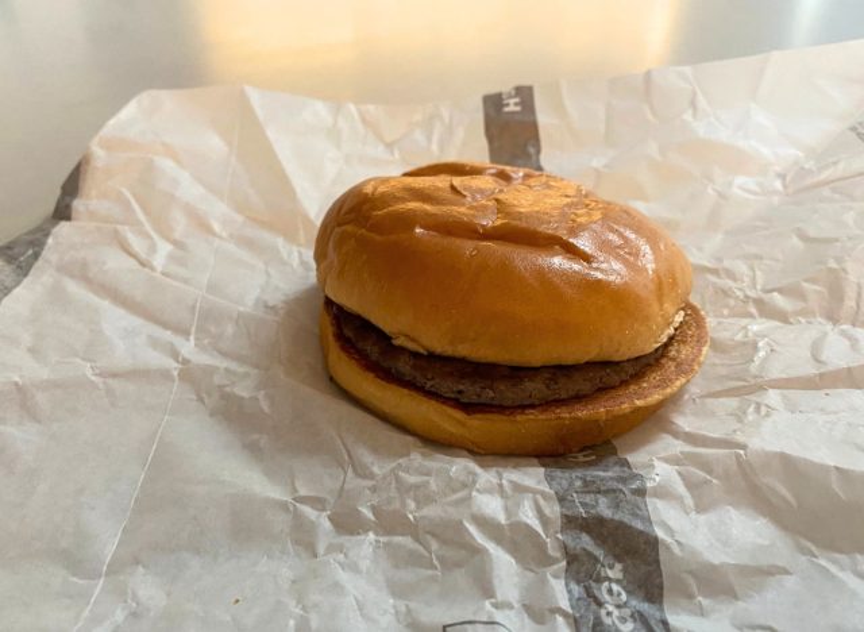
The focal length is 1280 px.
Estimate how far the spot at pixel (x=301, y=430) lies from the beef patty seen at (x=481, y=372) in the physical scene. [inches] I'd say 2.0in.
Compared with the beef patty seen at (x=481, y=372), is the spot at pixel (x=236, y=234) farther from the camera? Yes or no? yes
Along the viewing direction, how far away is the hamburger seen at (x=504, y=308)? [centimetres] 32.6cm, roughly.
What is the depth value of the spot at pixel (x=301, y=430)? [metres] It's about 0.340m away.
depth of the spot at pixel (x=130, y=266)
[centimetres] I'd say 38.8cm.
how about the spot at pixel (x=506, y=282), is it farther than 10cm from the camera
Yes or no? yes
